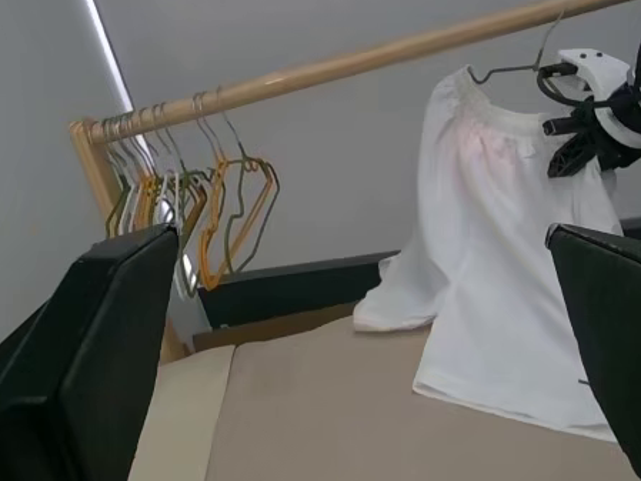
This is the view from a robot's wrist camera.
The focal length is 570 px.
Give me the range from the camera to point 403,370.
The camera is 624 mm from point 403,370.

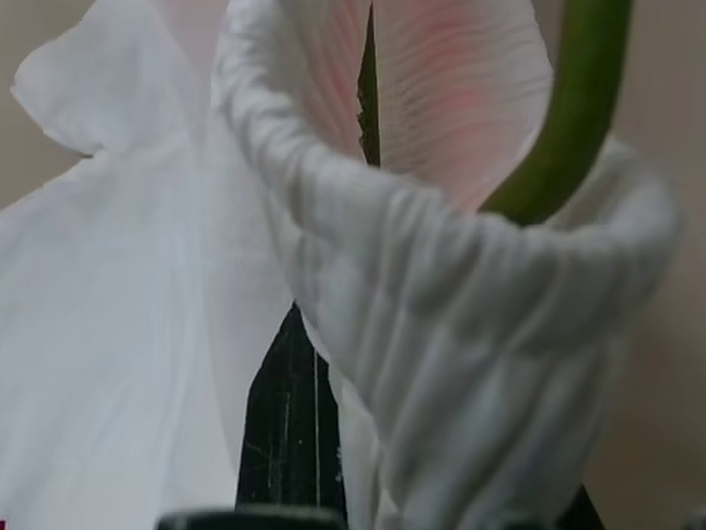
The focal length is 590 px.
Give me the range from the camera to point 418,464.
The camera is 89 mm from point 418,464.

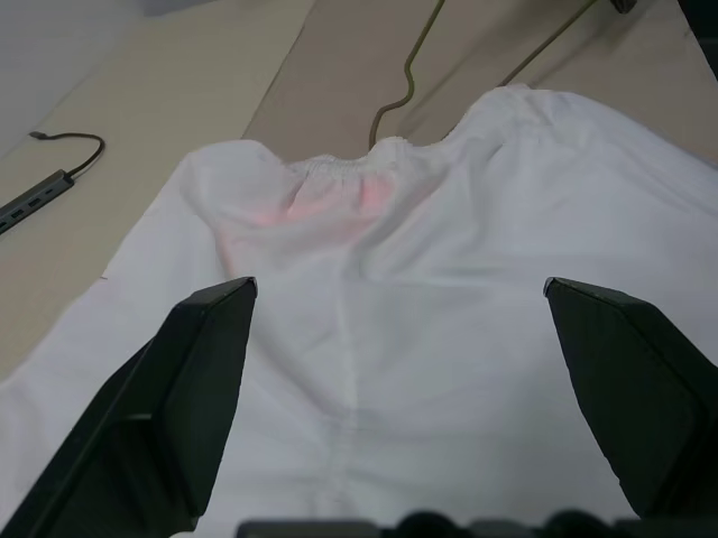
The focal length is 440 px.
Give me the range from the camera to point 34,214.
The camera is 486 mm from point 34,214.

